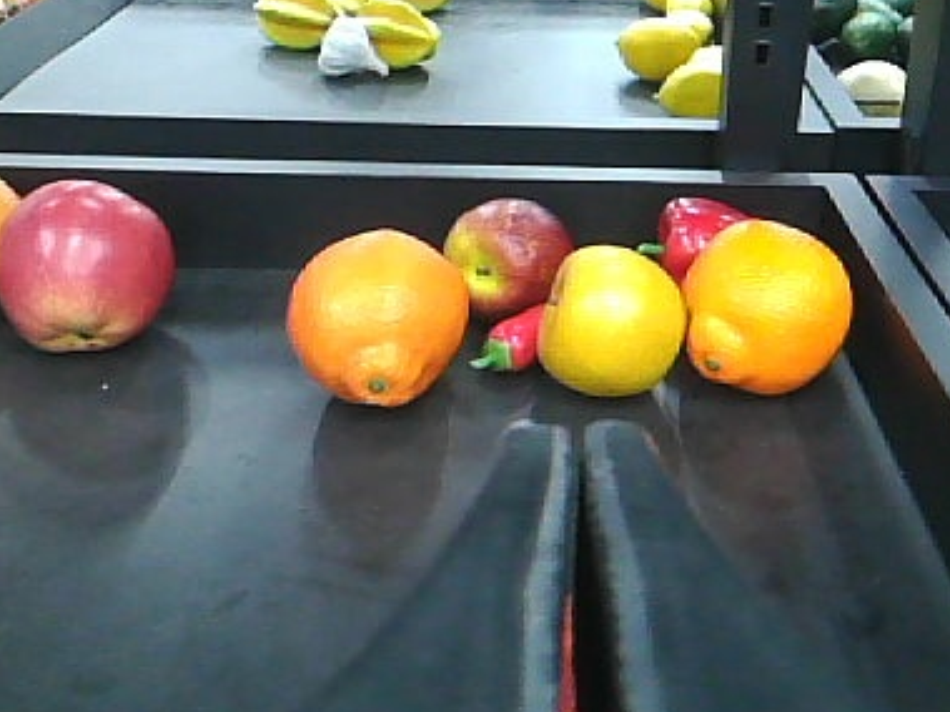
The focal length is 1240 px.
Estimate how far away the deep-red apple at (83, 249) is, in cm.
69.4
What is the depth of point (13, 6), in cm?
135.4
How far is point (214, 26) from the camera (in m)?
1.392
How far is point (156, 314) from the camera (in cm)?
73.1
